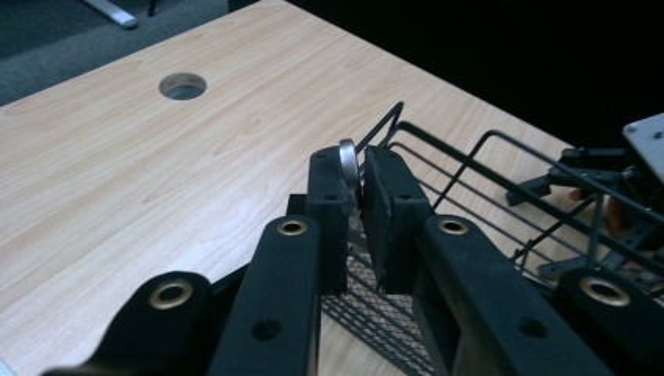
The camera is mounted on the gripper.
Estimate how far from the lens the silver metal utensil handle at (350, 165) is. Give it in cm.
10 cm.

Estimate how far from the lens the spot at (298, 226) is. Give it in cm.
8 cm.

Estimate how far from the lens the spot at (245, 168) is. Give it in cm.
32 cm.

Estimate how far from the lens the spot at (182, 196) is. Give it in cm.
29 cm.

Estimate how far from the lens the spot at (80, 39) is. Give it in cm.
145 cm.

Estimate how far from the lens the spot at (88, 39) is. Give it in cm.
145 cm.

